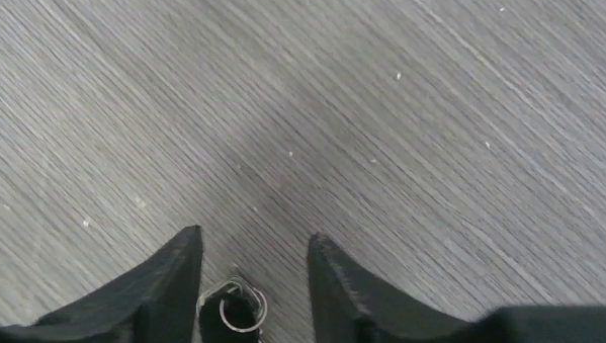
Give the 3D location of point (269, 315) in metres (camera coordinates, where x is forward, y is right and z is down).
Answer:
(0.169, -0.013, 0.056)

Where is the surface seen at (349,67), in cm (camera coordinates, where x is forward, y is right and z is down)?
(17.8, 1.8, -4.1)

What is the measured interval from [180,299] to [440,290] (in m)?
0.105

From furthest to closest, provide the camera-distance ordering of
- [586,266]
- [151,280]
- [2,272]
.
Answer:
1. [586,266]
2. [2,272]
3. [151,280]

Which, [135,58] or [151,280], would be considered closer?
[151,280]

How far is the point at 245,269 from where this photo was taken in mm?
169

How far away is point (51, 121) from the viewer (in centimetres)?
16.6

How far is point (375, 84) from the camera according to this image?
0.584ft

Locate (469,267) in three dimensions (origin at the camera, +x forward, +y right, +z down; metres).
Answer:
(0.177, 0.065, 0.038)

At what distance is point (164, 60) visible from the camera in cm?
17.1

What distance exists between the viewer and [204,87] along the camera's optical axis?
172mm

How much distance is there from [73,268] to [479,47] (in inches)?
7.23

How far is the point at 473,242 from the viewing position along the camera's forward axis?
17.7 cm

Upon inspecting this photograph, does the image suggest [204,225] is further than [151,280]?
Yes

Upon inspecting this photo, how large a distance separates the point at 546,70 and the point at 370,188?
0.085 m

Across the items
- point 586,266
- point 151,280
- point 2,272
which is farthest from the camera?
point 586,266

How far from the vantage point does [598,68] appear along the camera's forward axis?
0.187 meters

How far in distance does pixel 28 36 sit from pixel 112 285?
12.9cm

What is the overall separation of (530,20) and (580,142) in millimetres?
52

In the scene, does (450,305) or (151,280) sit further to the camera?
(450,305)

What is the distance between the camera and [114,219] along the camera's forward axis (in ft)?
0.544

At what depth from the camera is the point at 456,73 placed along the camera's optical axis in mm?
181

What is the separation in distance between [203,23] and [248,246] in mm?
90
